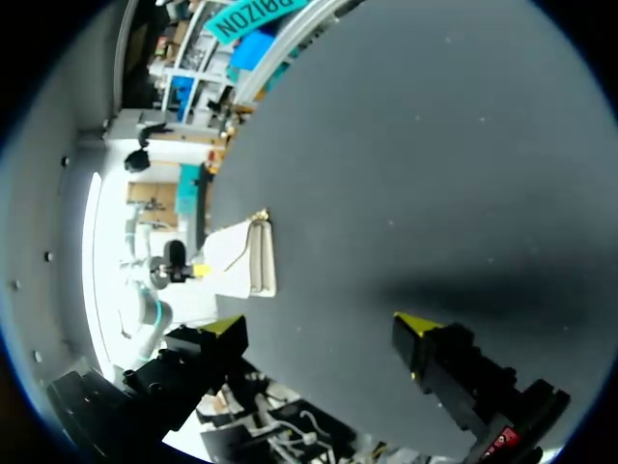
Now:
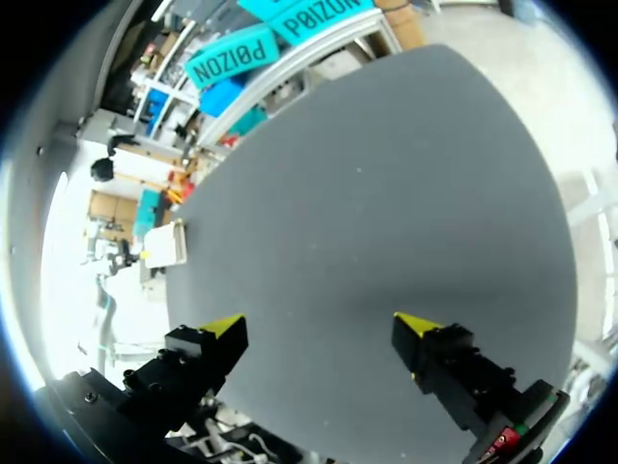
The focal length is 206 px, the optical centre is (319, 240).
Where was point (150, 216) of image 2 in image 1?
[191, 188]
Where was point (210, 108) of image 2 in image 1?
[242, 63]
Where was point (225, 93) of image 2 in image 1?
[256, 44]
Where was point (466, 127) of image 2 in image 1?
out of view
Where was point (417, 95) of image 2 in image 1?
out of view
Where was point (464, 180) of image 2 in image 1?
out of view
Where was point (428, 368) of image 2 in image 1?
on the gripper
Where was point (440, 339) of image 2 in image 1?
on the gripper
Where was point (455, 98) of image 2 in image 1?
out of view
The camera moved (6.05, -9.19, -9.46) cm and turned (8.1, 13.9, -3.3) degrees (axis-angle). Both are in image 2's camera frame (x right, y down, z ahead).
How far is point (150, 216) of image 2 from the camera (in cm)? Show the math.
Same point in image 1: (191, 188)
Lens distortion: too large to triangulate
Depth ≈ 116.8 cm
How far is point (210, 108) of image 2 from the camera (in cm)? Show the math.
Same point in image 1: (242, 63)
Lens distortion: too large to triangulate
Depth ≈ 65.3 cm
